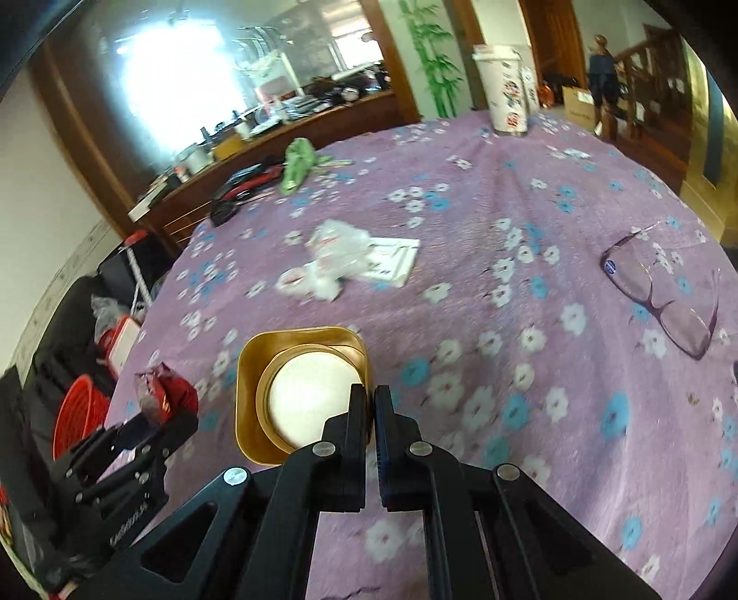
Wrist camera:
### The spot at pixel (332,543) — depth, in inches?
That's 5.3 inches.

### What's the depth of the spot at pixel (360,483) in this frame, in inches?
It's about 2.5 inches away.

### Depth estimate for the spot at pixel (162,307), please. I need it in inches.
15.8 inches from the camera.

